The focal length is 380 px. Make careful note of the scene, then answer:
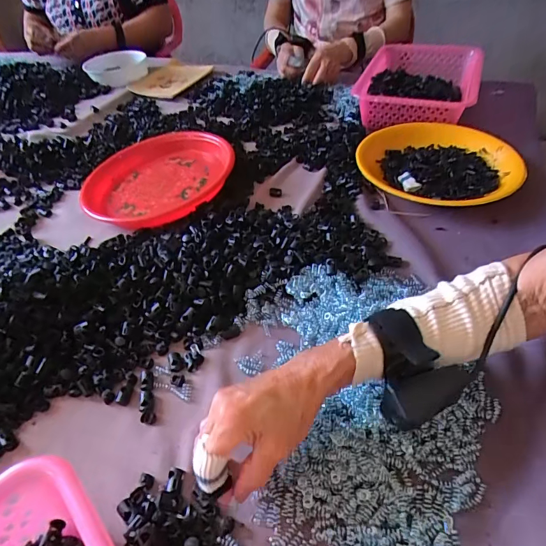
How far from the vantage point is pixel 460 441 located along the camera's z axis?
33.9cm

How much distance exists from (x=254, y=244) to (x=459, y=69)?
68.3 cm

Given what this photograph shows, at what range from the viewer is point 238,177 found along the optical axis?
2.124 feet

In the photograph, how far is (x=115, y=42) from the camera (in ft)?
3.791

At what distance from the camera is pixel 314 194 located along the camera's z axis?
0.625m

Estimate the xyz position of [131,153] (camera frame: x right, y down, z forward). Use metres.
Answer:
(-0.249, -0.209, 0.673)

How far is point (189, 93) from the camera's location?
941mm

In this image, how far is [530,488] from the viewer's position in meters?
0.307

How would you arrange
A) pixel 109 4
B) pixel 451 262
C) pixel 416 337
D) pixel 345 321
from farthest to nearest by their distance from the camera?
pixel 109 4 → pixel 451 262 → pixel 345 321 → pixel 416 337

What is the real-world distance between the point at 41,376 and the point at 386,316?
352 mm

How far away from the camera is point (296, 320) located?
0.440 metres

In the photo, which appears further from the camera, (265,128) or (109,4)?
(109,4)

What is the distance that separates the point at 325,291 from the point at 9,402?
35.2 centimetres

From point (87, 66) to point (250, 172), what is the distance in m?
0.664

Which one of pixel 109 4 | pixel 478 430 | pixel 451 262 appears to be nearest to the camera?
pixel 478 430

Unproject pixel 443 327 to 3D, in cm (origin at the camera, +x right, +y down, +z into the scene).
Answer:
(14.2, 4.5, 32.0)

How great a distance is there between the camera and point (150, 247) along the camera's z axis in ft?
1.666

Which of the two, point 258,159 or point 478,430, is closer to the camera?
point 478,430

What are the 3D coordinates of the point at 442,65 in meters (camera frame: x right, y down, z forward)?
(0.376, -0.461, 0.853)

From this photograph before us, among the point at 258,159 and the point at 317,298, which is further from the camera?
the point at 258,159

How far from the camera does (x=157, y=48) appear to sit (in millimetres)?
1367

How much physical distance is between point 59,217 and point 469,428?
2.136 feet

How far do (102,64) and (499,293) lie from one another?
1.106 metres
